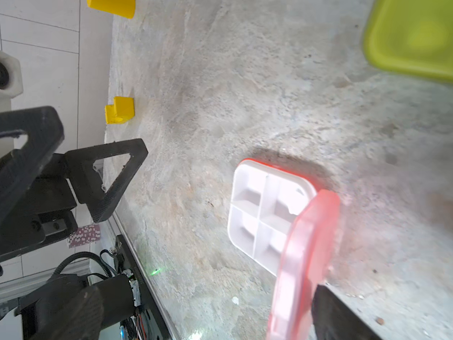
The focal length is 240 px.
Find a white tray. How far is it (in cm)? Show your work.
Location: (271, 193)
Edges: (242, 250), (281, 170)
Apparent size = √((281 − 242)² + (250 − 170)²) = 89 px
Actual size ≈ 7.0 cm
Distance from the camera = focal length × actual size / apparent size = 240 × 7.0 / 89 = 18.9 cm
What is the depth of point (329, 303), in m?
0.08
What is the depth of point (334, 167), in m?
0.15
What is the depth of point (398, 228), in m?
0.12
